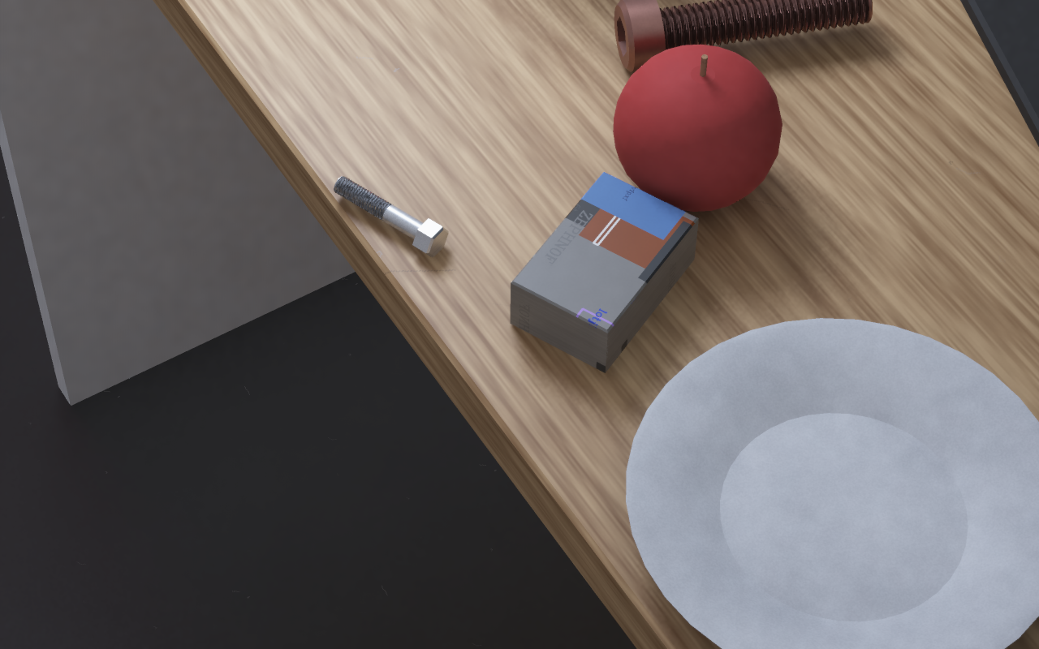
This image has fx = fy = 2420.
Could you tell me how far apart the plate at <840, 492> and the bolt at <394, 217> really are?
1) 21.3 centimetres
2) 6.0 centimetres
3) 11.3 centimetres
1) 21.3 centimetres

Could you tell me how far apart the point at <474, 457> and the box at <603, 271> really are?
1) 32.8 centimetres
2) 77.7 centimetres
3) 50.5 centimetres
2) 77.7 centimetres

Could you tell me how far apart the point at <313, 226> and the point at <594, 202> really are?
1) 79.8 centimetres
2) 151.2 centimetres
1) 79.8 centimetres

Could you tell me how far apart the point at <623, 288> and the point at <717, 122> really are?
1) 4.3 centimetres
2) 7.6 centimetres
2) 7.6 centimetres

Could you tell me how far apart the point at <1015, 562> and the point at <784, 123> really are?
1) 50.6 centimetres
2) 23.4 centimetres
2) 23.4 centimetres

Estimate how far from the lens the box at <603, 271> is.
1) 182.5 centimetres
2) 93.6 centimetres
2) 93.6 centimetres

What's the depth to the plate at <840, 492>?
1) 90.3 centimetres
2) 44.3 centimetres
3) 183.7 centimetres
4) 374.0 centimetres
1) 90.3 centimetres

How much distance separates the camera from the bolt at <394, 217>?
1) 97.5 centimetres
2) 56.3 centimetres
1) 97.5 centimetres

